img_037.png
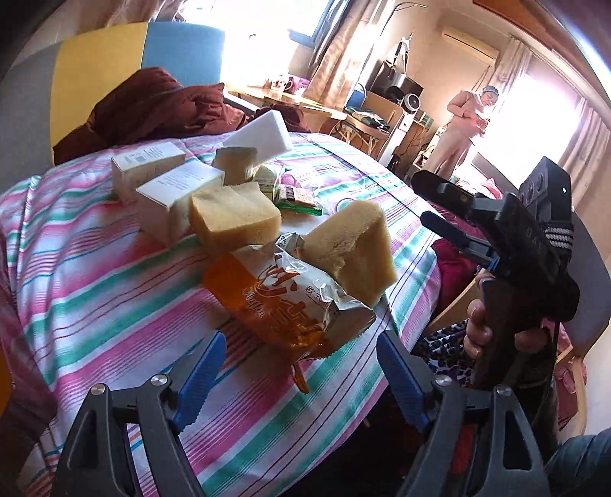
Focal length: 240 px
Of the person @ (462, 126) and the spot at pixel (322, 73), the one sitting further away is the person @ (462, 126).
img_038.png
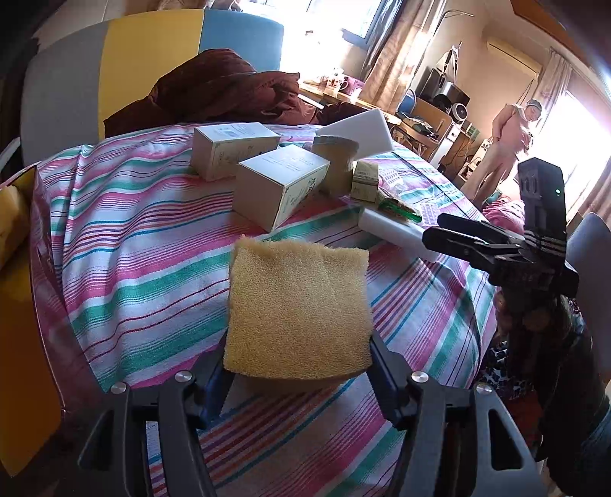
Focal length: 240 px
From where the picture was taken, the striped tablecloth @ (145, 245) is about 157 millimetres away.
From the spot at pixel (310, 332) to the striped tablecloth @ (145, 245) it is 148 millimetres.
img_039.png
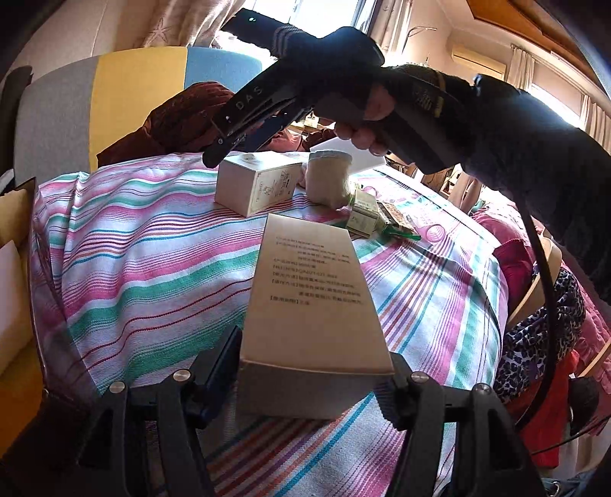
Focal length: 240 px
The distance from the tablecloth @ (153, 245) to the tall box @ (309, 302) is 141 millimetres.
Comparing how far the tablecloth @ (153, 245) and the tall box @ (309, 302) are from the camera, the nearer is the tall box.
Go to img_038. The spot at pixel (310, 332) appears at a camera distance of 96 millimetres.
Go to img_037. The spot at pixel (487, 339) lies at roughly 135 millimetres from the camera.
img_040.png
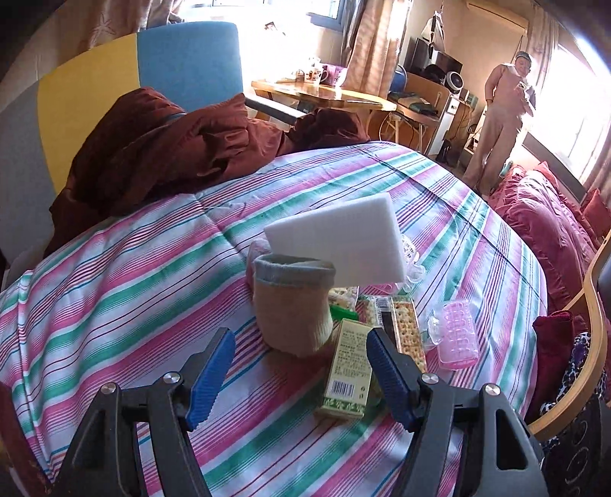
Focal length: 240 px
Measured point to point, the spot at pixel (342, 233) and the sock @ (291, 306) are 56 millimetres apart.
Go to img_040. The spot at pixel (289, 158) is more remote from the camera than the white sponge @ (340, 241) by 237 millimetres.
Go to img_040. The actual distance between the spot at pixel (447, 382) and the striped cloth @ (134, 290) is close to 320 millimetres.
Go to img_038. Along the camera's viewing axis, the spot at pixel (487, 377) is 227 millimetres out.
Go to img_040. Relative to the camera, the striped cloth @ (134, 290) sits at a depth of 193 millimetres.
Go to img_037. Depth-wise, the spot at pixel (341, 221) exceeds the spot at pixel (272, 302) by 41 millimetres.
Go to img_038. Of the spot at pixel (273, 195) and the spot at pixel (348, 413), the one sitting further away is the spot at pixel (273, 195).
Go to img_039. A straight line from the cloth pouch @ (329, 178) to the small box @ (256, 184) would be 105 millimetres long.
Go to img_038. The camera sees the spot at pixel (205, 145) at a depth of 211 millimetres.
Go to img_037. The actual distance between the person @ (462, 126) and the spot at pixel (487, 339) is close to 2254 millimetres.
